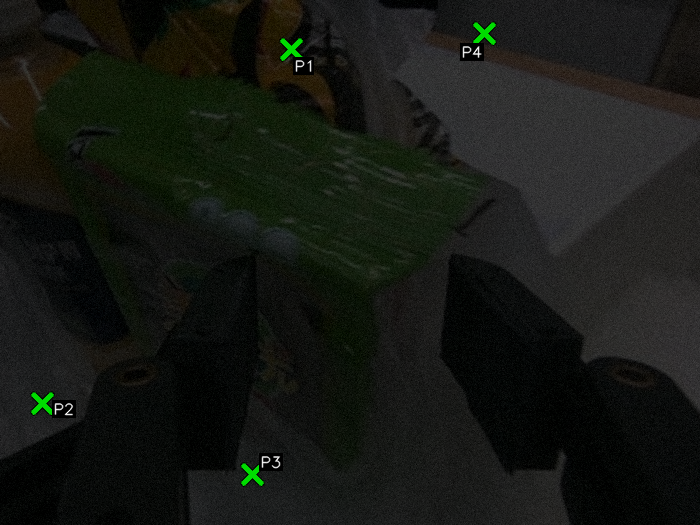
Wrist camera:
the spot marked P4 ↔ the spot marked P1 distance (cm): 160.1
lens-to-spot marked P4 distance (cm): 152.4
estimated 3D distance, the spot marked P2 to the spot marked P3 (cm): 10.1
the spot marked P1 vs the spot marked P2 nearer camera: spot marked P1
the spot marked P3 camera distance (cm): 17.0
